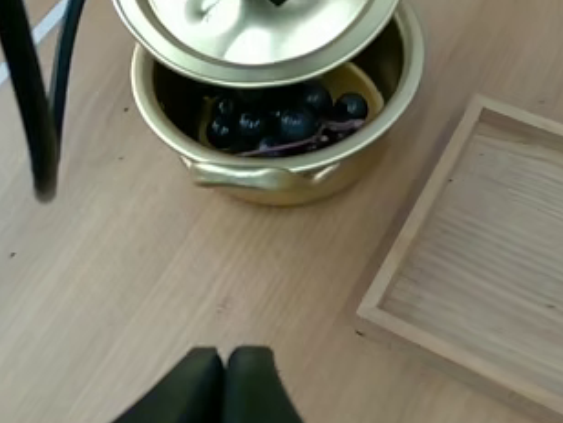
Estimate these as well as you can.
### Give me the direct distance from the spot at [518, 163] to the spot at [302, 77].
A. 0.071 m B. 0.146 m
B. 0.146 m

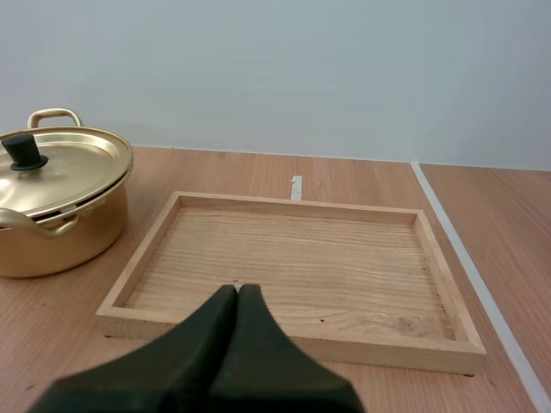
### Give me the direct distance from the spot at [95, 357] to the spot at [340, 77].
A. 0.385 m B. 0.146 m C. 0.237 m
A. 0.385 m

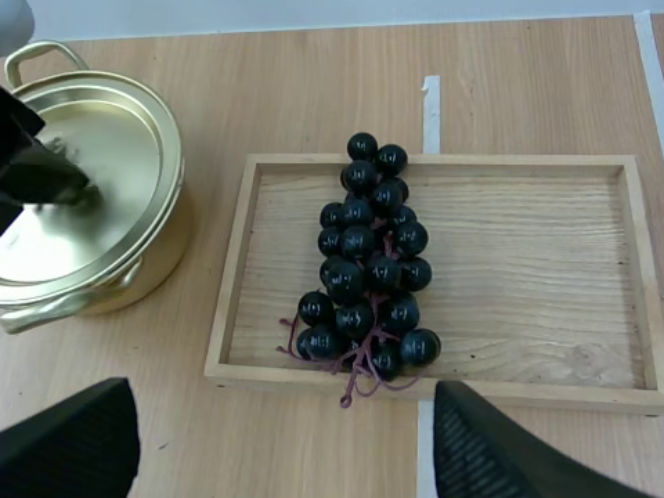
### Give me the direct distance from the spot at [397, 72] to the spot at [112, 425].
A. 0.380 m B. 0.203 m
A. 0.380 m

